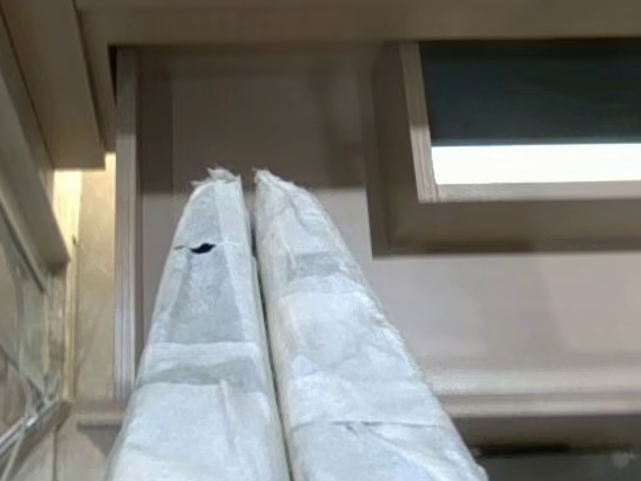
Prompt: Less than 100cm from the camera: is that where the point at column 601, row 400 is?
Response: yes

Prompt: 150cm: is the point at column 448, row 73 farther than that from the camera?
Response: no

Prompt: Checking: how far is the point at column 448, row 73 from the point at column 601, row 400? Give it in cm.
Response: 44.7

Prompt: Measure how far the point at column 477, row 364 and the point at column 185, row 133 are from each other. Give it in cm.
Response: 35.5

Prompt: Please verify whether the lens is less than 190cm from the point at column 213, row 88.
Response: yes

Prompt: the depth at the point at column 352, row 117? Give it in cm.
Response: 88.0

Prompt: What is the Euclidean distance between the point at column 213, row 88 and the point at column 33, row 387? Give it in cm.
Response: 37.7

Prompt: Estimate how far from the lens the point at column 33, row 387 is. Give it in cm.
Response: 88.9

